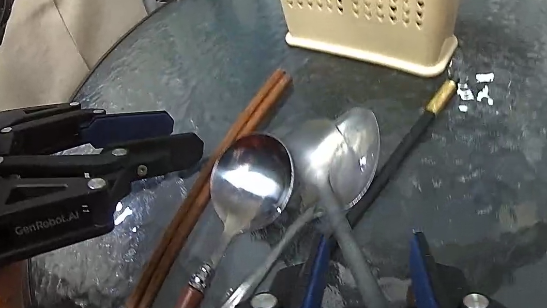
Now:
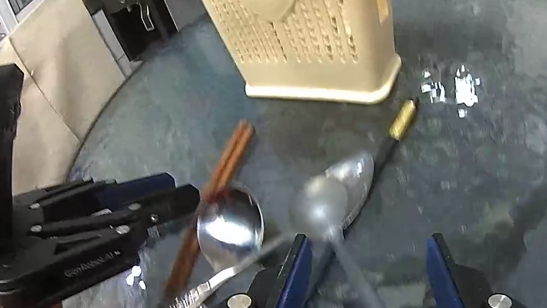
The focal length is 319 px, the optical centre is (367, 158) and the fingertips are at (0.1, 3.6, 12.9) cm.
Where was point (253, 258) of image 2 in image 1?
[271, 218]
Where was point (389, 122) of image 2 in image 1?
[429, 97]
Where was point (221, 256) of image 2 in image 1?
[236, 209]
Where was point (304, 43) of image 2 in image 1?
out of view
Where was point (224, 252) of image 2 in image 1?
[240, 205]
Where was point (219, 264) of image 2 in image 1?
[233, 219]
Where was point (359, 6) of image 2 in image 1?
out of view
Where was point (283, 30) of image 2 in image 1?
out of view
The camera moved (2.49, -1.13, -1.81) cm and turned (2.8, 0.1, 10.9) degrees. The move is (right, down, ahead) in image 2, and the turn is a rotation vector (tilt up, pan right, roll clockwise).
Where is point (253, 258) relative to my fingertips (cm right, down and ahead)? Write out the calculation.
In image 1: (271, 218)
Lens distortion: too large to triangulate
Depth by eye ≈ 16.0 cm
Right of the camera ≈ -6.2 cm
Down from the camera ≈ 5.4 cm
Offset = (right, down, depth) - fingertips = (-6.2, 5.4, 16.0) - (0.1, 3.6, 12.9) = (-6.3, 1.8, 3.1) cm
Would the fingertips close on that exact spot? no
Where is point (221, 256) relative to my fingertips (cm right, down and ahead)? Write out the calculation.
In image 1: (236, 209)
Lens distortion: too large to triangulate
Depth by eye ≈ 15.9 cm
Right of the camera ≈ -8.2 cm
Down from the camera ≈ 5.4 cm
Offset = (right, down, depth) - fingertips = (-8.2, 5.4, 15.9) - (0.1, 3.6, 12.9) = (-8.3, 1.8, 3.0) cm
Would the fingertips close on that exact spot? no
